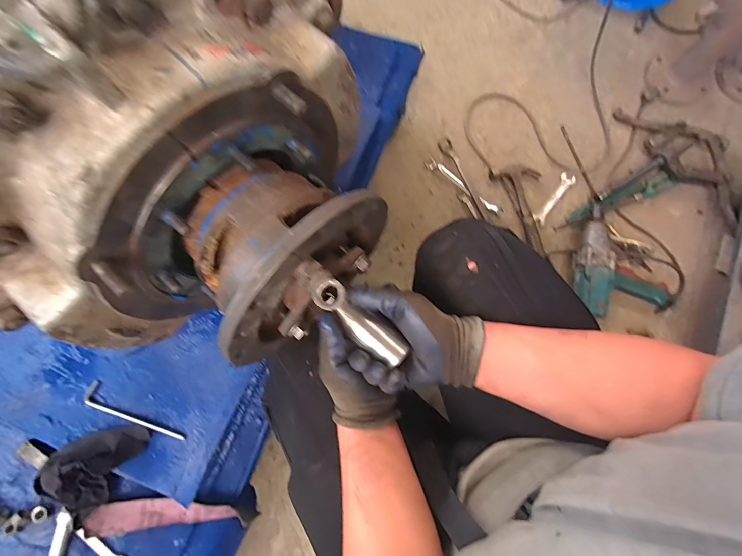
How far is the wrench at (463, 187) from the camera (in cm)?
93.2
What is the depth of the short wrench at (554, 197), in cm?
93.1
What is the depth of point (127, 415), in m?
0.594
